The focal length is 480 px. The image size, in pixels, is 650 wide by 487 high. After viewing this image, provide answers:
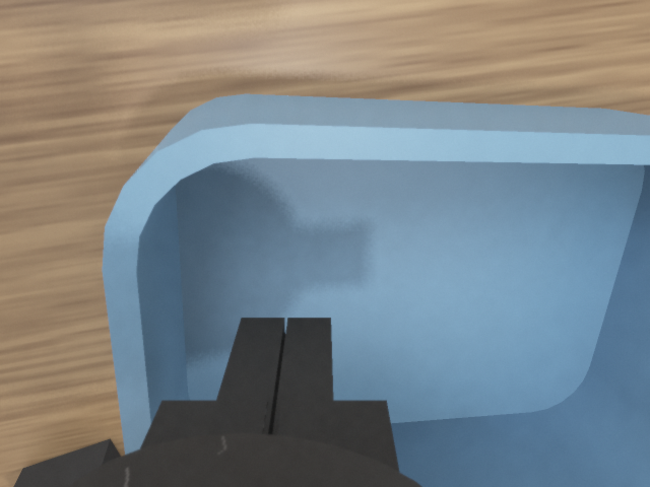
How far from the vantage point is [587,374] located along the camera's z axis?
0.792 feet

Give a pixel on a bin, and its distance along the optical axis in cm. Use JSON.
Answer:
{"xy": [404, 274], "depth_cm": 20.4}

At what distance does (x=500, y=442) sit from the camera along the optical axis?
224mm

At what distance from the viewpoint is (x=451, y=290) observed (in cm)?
21.1

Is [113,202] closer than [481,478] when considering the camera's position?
Yes

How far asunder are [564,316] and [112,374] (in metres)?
0.20

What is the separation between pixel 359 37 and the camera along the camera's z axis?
0.557 feet

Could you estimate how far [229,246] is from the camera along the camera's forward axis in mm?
186

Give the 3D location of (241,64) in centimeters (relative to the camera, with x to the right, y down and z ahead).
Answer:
(-2.9, -6.2, 16.7)

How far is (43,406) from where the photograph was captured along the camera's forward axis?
20.2 centimetres

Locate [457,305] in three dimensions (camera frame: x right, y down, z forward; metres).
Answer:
(0.059, 0.028, 0.214)

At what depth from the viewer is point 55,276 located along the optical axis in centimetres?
18.3

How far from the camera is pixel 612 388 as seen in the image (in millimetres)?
226

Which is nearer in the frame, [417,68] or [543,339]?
[417,68]

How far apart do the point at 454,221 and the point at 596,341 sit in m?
0.10

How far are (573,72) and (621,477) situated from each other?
168mm

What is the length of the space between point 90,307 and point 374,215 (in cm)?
11.7

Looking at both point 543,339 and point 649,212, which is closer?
point 649,212
